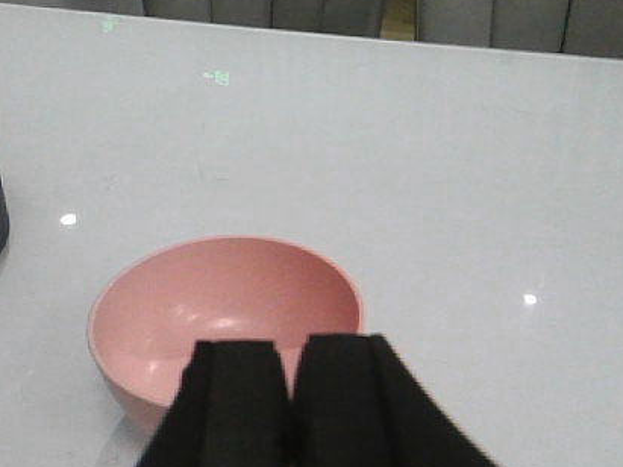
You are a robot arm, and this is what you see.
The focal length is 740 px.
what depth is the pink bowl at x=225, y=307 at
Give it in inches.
16.9 in
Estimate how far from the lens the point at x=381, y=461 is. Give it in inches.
3.7 in
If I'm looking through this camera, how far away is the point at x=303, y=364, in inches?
4.4 in
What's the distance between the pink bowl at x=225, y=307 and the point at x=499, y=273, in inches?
7.5 in
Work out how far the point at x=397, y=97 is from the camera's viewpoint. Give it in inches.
29.7 in
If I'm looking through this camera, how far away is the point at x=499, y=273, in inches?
19.8 in
